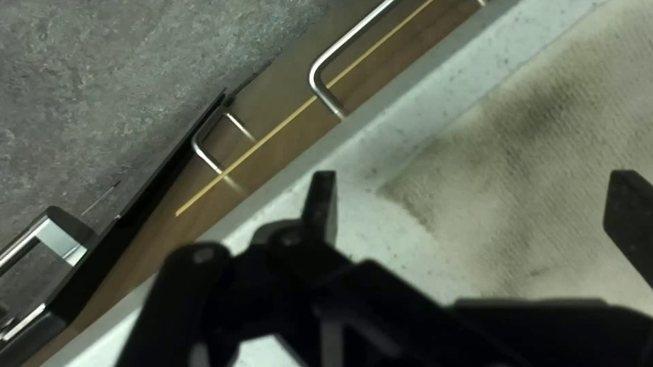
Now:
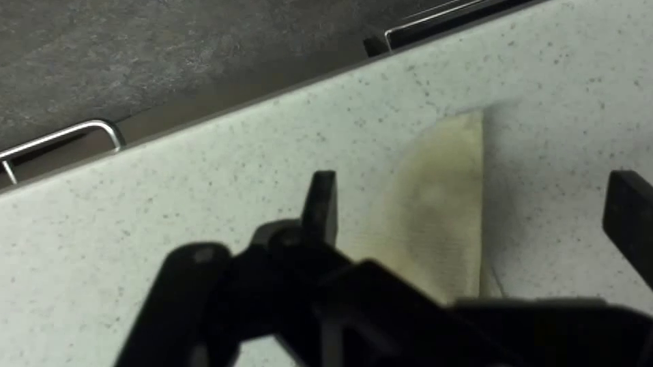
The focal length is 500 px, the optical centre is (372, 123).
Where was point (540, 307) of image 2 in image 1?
on the gripper
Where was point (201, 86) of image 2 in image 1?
[316, 17]
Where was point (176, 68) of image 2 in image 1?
[286, 7]
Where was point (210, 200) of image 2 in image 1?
out of view
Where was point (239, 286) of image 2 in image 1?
on the gripper
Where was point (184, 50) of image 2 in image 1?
out of view
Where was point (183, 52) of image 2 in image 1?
out of view
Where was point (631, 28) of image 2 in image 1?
out of view
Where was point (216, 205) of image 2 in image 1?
out of view
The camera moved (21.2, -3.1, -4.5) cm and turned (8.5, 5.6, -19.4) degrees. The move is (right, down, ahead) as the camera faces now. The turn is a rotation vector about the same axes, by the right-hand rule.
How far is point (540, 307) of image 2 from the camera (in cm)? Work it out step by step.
Match in image 1: it moves with the camera, so can't triangulate
Depth by eye ≈ 9.5 cm
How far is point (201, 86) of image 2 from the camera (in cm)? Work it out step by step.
Match in image 1: (316, 17)
Lens distortion: small
Without the rotation = (316, 17) rotated by (-8.5, -5.6, 19.4) degrees = (294, 70)
Shift in x = 294 - 201 = 93 px
Pixels from centre = 294 - 372 = -78 px
Depth = (focal length × move right - pixels from centre × move ahead) / shift = (500 × 21.2 - (-78) × (-4.5)) / 93 = (10600 - 351) / 93 = 10249 / 93 = 110.2 cm
